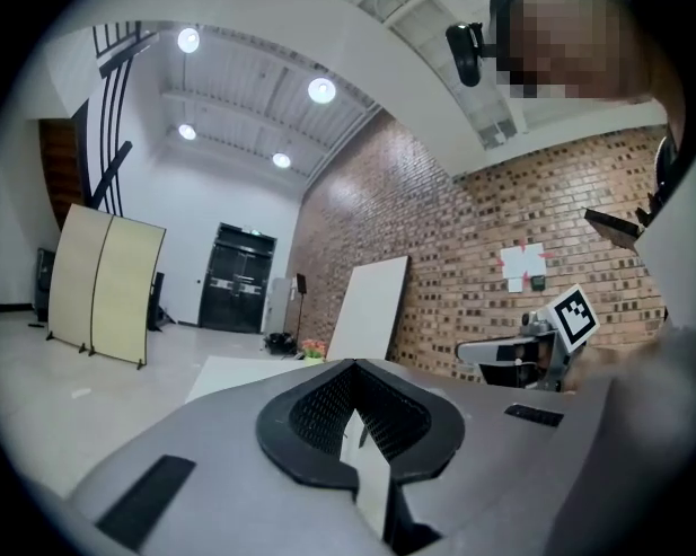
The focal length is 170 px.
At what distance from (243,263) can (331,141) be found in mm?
4850

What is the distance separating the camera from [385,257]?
1.999 m

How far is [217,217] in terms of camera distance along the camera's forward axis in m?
4.581

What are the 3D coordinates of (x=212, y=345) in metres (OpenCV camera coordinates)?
(-2.966, 1.485, 3.043)

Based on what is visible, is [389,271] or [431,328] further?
[389,271]

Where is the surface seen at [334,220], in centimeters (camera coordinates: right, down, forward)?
(-27.9, -118.3, 339.2)

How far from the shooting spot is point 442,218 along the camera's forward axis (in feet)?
4.754

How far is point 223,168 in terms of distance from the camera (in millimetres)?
4604

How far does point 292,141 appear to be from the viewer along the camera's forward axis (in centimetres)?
459.8

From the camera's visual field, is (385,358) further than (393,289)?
No

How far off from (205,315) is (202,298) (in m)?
0.531

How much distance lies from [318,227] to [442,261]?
326.0cm

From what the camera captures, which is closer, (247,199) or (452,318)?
(452,318)

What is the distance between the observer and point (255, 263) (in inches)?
211.14

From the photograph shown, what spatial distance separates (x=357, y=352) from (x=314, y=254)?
274.6 cm

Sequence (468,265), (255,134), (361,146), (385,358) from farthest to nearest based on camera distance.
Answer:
(255,134) → (361,146) → (385,358) → (468,265)

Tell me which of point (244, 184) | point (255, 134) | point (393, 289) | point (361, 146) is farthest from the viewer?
point (244, 184)

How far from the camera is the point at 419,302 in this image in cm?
151.1

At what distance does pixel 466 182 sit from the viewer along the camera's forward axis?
4.174 feet

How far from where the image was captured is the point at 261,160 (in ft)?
17.215

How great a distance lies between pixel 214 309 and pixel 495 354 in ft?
20.327

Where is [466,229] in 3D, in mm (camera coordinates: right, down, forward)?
(998, -411, 1239)

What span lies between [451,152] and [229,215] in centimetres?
613.5
